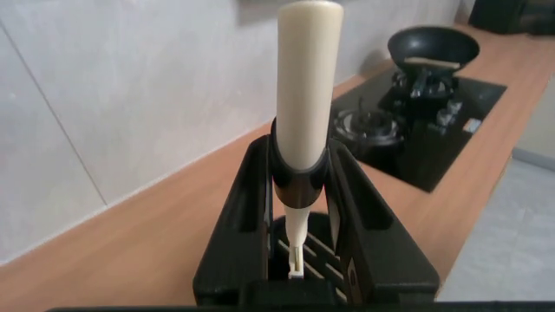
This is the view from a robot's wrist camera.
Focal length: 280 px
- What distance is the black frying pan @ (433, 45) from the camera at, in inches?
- 35.3 in
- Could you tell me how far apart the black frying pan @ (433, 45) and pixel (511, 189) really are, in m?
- 1.191 m
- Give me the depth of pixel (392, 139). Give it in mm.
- 727 mm
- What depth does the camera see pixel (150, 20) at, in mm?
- 516 mm
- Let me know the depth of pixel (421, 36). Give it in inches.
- 35.7 in
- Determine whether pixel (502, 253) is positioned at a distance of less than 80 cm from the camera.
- nope
